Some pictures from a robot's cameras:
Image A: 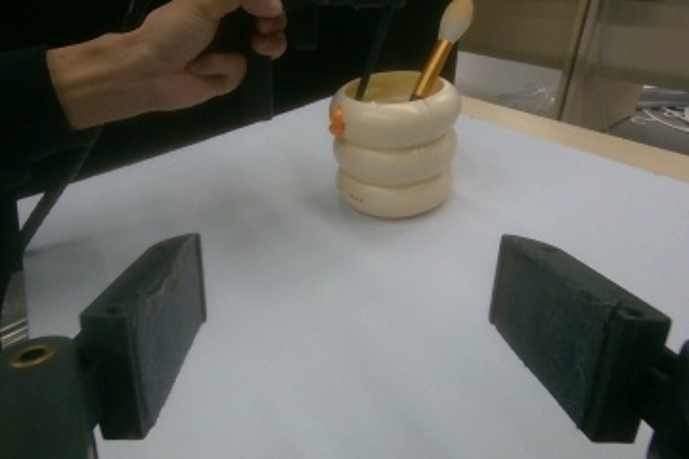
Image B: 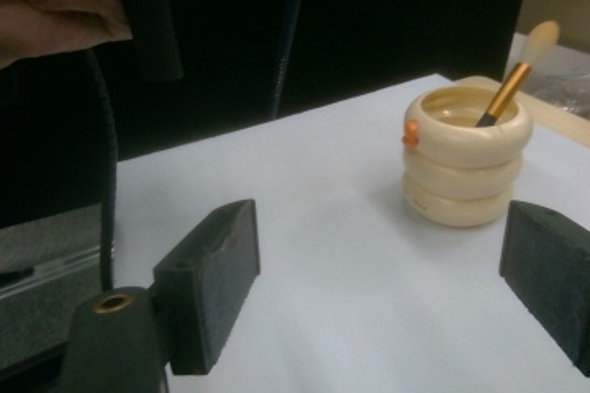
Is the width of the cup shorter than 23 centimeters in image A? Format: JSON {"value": true}
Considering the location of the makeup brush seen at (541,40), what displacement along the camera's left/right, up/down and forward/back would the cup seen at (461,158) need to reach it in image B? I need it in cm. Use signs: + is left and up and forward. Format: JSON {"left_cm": -6.4, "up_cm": 9.2, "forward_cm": 0.3}
